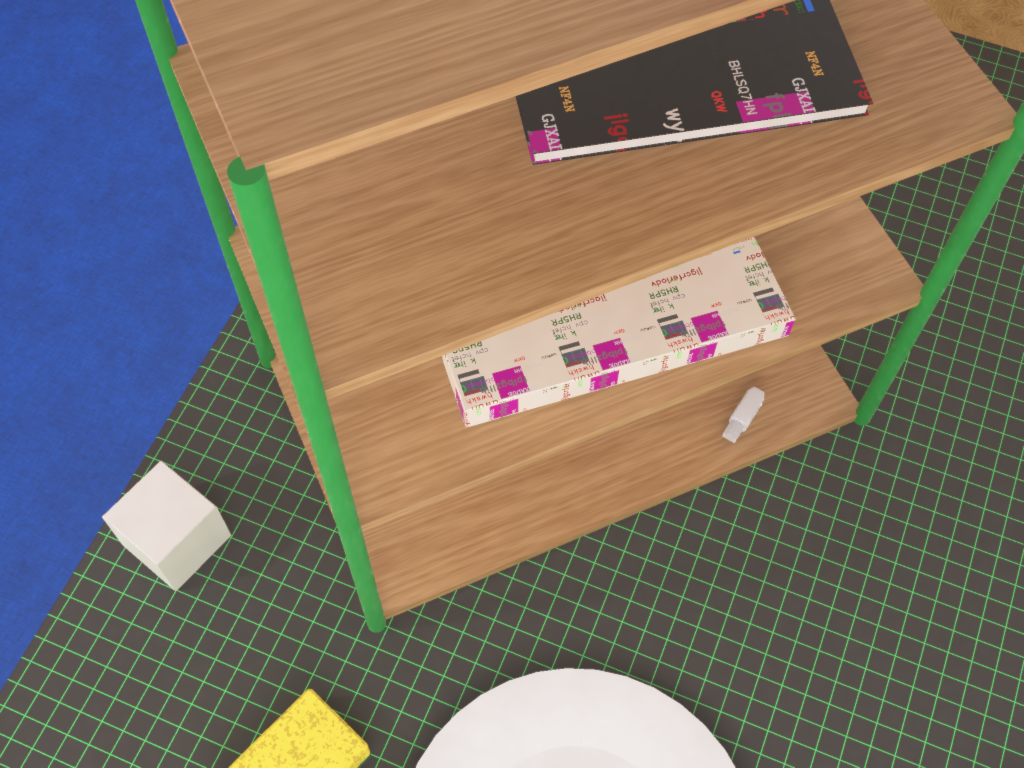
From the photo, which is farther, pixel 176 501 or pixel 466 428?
pixel 176 501

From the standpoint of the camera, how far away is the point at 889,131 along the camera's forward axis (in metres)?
0.719

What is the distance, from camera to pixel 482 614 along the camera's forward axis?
0.969 metres

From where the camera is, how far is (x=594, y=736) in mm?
919

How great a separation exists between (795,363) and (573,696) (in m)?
0.346

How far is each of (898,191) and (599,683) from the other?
551 millimetres

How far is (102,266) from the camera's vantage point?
2.111 metres

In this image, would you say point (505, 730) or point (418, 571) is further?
point (418, 571)

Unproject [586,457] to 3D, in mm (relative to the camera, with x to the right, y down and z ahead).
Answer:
(61, 60, 1023)

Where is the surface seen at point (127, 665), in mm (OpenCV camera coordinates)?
(-291, 213, 948)

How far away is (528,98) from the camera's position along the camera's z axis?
2.346 ft

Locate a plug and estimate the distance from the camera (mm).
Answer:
(744,413), 1026 mm

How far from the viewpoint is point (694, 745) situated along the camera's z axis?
2.984 feet

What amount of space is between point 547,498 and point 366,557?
216 mm

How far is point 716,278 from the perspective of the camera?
859mm

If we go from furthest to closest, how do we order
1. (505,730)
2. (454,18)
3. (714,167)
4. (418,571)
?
(418,571) → (505,730) → (714,167) → (454,18)

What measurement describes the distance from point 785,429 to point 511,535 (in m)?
0.246

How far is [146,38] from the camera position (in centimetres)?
235.6
